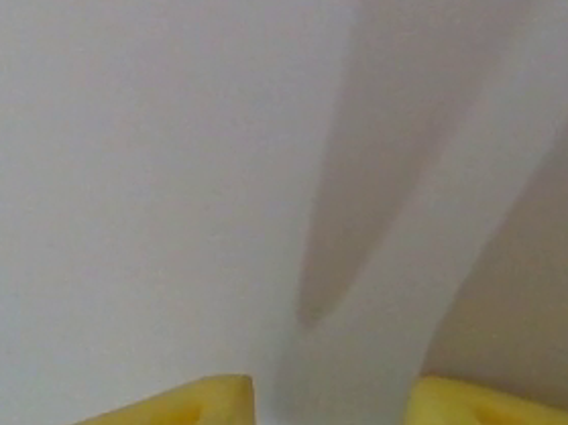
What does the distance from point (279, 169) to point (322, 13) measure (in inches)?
0.73

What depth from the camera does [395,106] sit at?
82mm

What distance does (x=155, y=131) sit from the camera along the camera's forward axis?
9.6 cm

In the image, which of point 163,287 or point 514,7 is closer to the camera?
point 514,7

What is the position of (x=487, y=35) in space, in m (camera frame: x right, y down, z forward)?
(0.020, -0.017, 0.075)

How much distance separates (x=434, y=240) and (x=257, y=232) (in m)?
0.021

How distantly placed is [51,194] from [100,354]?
2.3 centimetres

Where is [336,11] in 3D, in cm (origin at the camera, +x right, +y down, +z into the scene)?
(0.5, -2.1, 8.1)

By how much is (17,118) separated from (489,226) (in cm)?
6.2

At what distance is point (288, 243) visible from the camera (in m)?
0.093

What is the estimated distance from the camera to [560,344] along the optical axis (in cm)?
8.2

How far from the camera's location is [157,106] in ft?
0.312

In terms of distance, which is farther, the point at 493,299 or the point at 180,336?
the point at 180,336

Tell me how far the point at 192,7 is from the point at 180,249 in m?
0.030

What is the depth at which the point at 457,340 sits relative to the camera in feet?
0.286

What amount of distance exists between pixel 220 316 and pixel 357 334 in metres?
0.018

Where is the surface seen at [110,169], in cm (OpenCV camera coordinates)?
(-2.2, -0.6, 10.1)

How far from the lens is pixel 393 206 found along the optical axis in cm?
8.5

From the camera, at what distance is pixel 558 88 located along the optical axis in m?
0.074

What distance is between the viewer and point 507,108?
0.076 meters
